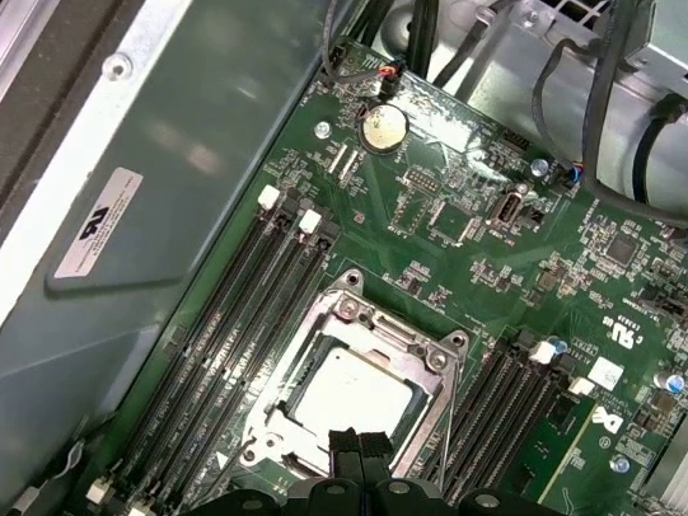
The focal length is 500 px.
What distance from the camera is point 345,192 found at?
0.760 ft

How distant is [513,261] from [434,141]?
0.066 m

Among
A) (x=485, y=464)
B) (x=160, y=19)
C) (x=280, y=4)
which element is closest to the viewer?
(x=160, y=19)

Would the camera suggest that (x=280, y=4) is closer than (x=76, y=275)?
No

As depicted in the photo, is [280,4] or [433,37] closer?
[280,4]

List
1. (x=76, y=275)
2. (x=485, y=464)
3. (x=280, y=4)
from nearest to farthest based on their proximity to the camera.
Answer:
(x=76, y=275) < (x=280, y=4) < (x=485, y=464)

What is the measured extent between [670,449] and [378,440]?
0.164 metres

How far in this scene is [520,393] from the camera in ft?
0.753

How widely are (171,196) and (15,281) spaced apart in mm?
77

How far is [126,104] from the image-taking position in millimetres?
83

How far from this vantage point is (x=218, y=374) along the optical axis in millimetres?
226

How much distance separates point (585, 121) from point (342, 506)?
15.9cm

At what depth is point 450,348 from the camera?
0.758 feet

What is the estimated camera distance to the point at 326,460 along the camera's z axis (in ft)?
0.735

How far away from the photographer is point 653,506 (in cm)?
23.3

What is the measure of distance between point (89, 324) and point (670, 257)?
0.244 m

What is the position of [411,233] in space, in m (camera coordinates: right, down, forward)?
(0.031, -0.011, 0.232)

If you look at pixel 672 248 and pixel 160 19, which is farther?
pixel 672 248

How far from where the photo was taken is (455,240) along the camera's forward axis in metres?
0.233

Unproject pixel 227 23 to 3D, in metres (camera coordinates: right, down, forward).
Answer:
(-0.030, -0.059, 0.126)

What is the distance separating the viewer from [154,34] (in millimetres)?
83

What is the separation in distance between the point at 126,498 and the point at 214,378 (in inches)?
2.48

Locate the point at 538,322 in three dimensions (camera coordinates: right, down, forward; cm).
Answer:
(8.9, 3.0, 23.4)
